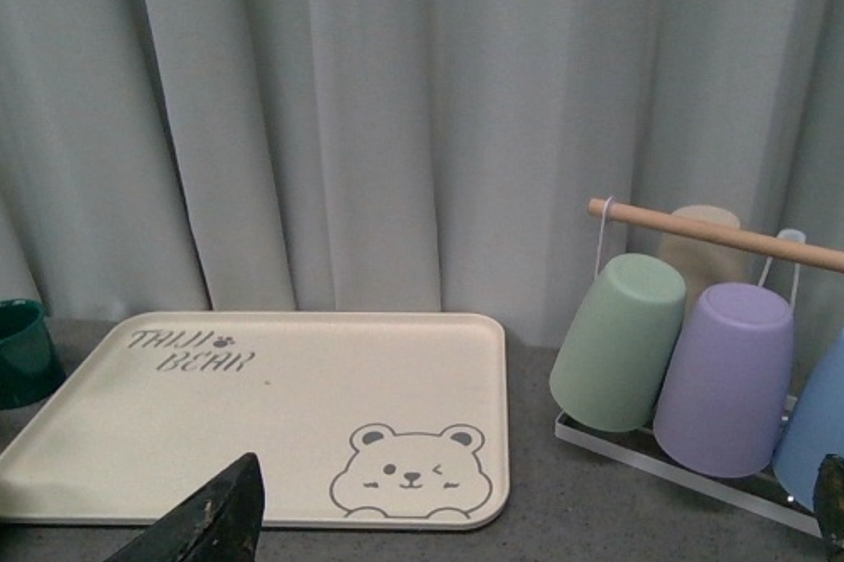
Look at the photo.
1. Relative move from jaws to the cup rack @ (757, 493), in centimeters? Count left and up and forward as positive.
[-18.7, -26.1, 26.0]
